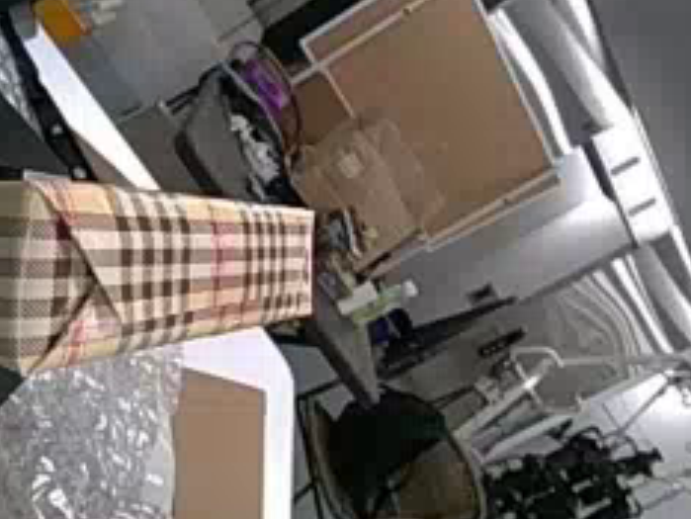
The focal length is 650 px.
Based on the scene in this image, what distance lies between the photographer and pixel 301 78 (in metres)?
3.314

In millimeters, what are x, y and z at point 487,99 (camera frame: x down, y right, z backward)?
(-862, 760, -3461)

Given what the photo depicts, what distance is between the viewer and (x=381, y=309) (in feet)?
5.441

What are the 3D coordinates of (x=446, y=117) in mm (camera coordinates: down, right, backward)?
(-775, 543, -3500)

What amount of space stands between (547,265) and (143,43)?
131.28 inches

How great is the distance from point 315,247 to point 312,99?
1.920 metres

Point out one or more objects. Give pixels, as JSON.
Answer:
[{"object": "plaid box", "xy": [176, 265]}]

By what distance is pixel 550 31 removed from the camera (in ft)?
12.915

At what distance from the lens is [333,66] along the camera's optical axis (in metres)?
3.323

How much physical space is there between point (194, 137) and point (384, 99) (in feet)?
7.620

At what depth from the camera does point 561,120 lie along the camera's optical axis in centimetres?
413.3

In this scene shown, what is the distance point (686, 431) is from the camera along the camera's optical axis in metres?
5.458

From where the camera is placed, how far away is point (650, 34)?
3940 mm

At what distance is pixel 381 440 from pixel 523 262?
3.280 m

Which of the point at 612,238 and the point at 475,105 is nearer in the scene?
the point at 475,105

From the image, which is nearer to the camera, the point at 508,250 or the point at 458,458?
the point at 458,458

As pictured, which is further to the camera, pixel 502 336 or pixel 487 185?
pixel 502 336

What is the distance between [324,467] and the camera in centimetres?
194.8
